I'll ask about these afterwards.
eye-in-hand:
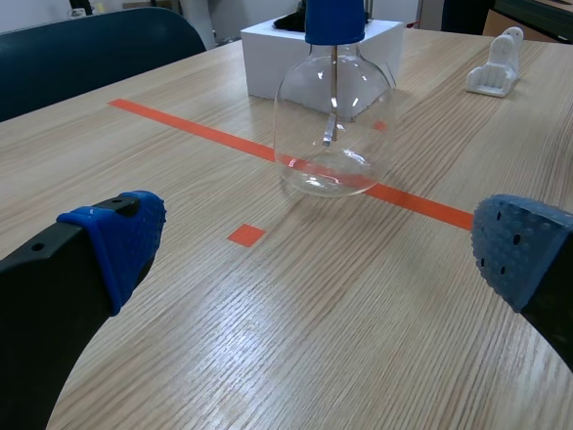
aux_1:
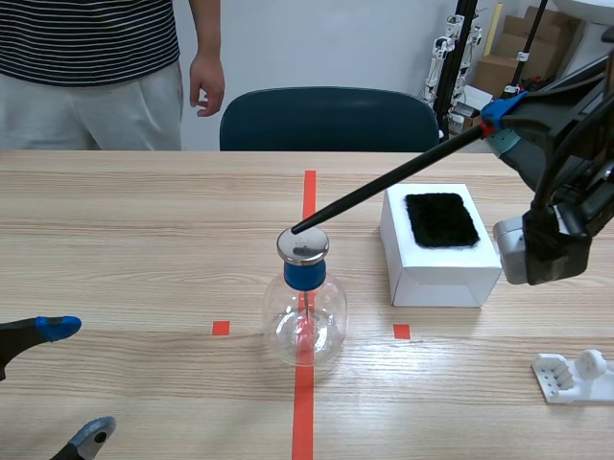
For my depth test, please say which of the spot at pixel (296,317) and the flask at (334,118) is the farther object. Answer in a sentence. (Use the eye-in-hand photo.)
That's the flask at (334,118).

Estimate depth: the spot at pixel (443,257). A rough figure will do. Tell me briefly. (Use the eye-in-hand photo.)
0.26 m, roughly.

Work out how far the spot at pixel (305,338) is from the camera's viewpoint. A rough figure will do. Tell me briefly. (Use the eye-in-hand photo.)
Close to 0.21 m.

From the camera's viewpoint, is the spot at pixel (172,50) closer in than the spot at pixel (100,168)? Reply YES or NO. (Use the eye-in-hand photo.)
NO

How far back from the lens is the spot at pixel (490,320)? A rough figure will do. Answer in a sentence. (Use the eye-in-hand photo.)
That's 0.22 m.

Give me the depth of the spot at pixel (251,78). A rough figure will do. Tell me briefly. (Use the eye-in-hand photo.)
Around 0.48 m.

